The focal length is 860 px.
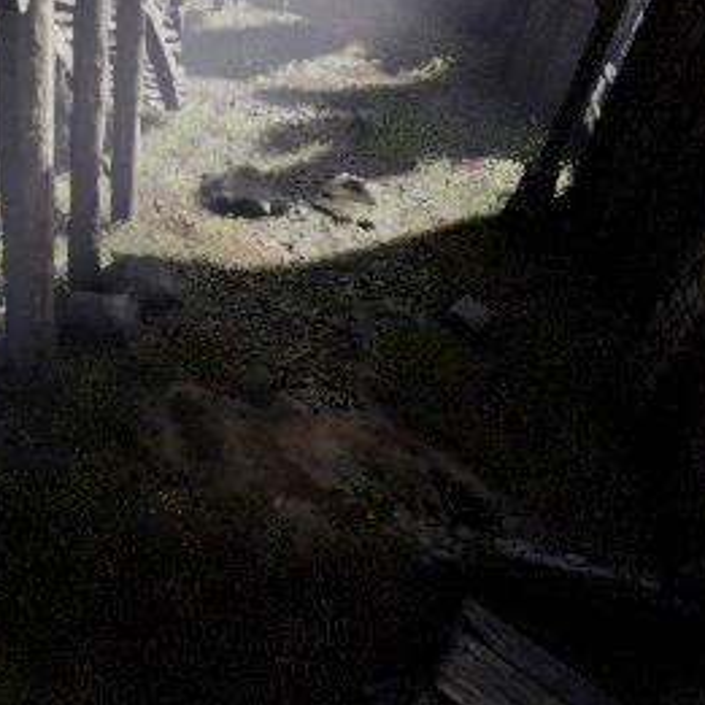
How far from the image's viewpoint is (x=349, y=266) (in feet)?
50.2

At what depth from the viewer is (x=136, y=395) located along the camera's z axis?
10.9m

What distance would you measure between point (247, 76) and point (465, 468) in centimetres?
1295

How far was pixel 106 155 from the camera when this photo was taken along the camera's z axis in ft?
54.0

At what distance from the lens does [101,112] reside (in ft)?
36.5

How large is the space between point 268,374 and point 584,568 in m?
4.93

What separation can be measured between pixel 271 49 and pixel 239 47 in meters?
1.63

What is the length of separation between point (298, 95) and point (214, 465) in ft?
43.2

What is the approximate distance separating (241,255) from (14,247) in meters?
5.87

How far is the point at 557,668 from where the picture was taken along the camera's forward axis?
28.0 feet

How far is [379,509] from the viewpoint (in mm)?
10343

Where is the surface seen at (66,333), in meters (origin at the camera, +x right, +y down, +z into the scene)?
(-4.04, -0.25, 11.62)

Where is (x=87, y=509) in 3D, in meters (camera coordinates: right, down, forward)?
(-2.82, 1.66, 8.67)

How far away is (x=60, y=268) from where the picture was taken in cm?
1289

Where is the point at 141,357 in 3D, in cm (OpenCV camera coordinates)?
(-287, 9, 1129)

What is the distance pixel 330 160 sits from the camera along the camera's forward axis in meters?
18.7

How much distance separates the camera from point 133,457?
1000 centimetres
